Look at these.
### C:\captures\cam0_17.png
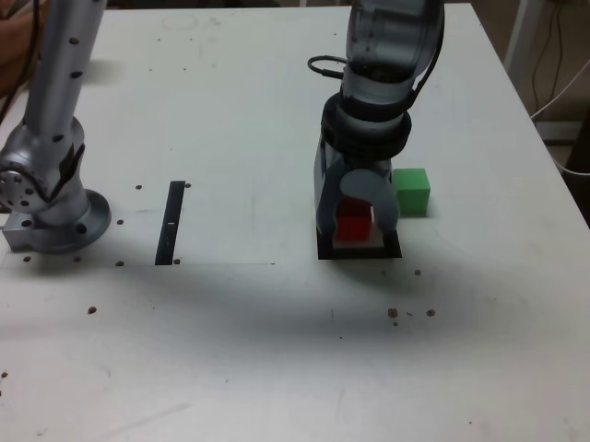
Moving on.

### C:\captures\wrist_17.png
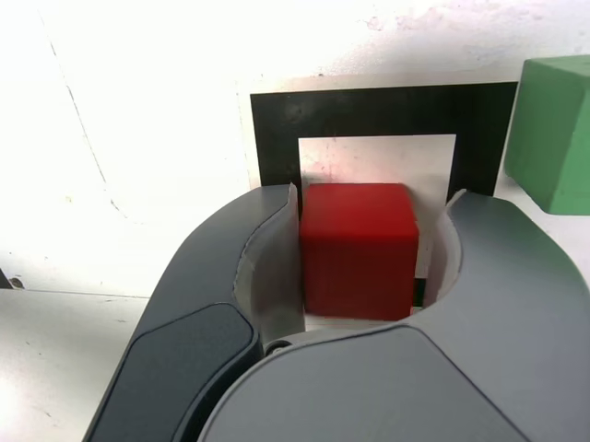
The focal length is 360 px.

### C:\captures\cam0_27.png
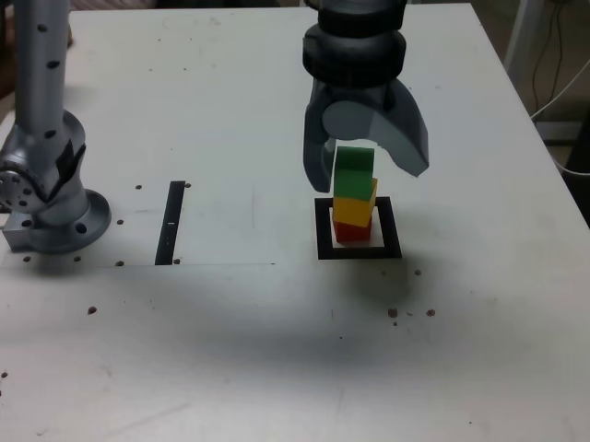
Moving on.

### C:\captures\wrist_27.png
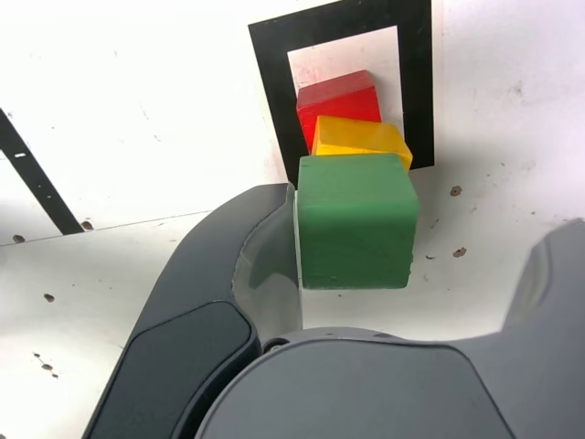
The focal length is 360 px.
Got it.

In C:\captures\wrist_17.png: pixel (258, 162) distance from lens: 15.6 cm
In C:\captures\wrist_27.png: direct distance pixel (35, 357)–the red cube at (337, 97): 41.6 cm
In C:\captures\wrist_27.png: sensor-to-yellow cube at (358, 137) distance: 15.8 cm
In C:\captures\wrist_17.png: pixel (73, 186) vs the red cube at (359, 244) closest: The red cube at (359, 244)
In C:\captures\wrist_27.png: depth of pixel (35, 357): 38.0 cm
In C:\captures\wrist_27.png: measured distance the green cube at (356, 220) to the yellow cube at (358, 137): 5.6 cm
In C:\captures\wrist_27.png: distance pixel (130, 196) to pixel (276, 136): 11.8 cm
